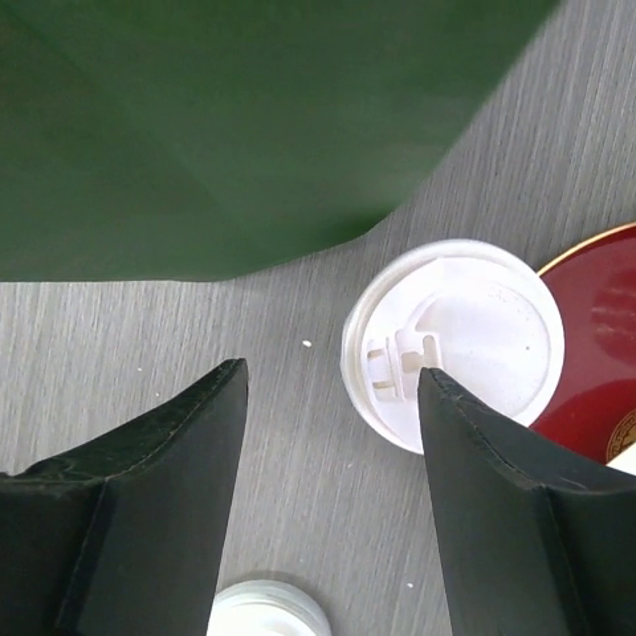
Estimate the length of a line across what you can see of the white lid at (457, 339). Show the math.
Real span ≈ 8.7 cm
Edge pixels: (342, 369), (558, 314)
Apparent span = √((558 - 342)² + (369 - 314)²) = 223 px
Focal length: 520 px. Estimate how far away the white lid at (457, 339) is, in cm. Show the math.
Distance from the camera = focal length · real span / apparent span = 520 · 8.7 / 223 = 20.3 cm
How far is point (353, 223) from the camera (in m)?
0.266
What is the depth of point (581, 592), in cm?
5.8
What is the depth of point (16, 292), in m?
0.307
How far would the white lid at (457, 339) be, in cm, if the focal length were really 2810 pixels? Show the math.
Distance from the camera = focal length · real span / apparent span = 2810 · 8.7 / 223 = 109.6 cm
